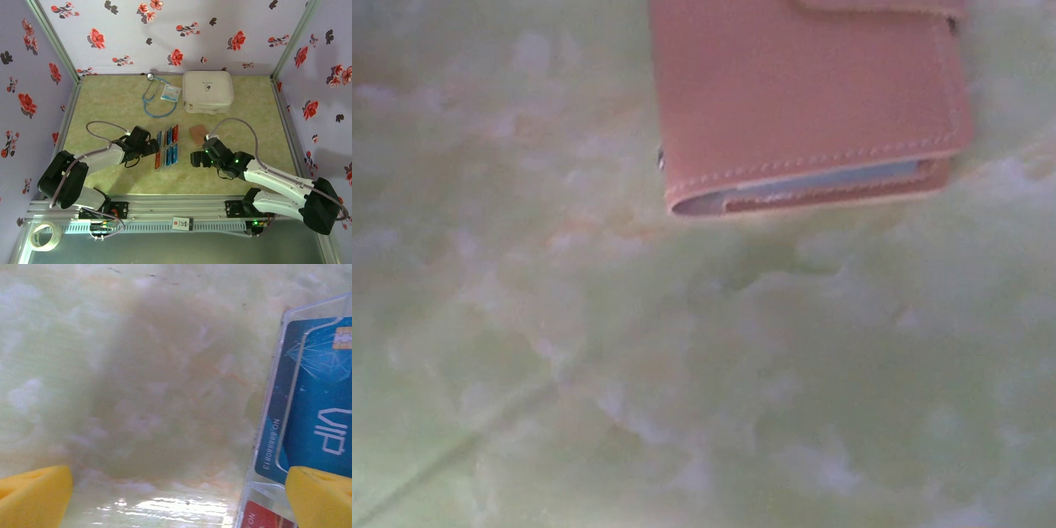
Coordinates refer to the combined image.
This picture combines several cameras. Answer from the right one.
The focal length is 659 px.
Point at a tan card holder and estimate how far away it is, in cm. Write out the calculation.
Position in the image: (800, 61)
Endpoints: (653, 64), (958, 42)
Span in the image = √((958 − 653)² + (64 − 42)²) = 306 px
Actual span ≈ 7.9 cm
Distance = focal length × actual span ÷ span in the image = 659 × 7.9 ÷ 306 = 17.0 cm
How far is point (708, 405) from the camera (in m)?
0.180
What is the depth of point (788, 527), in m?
0.169
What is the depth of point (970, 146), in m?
0.175
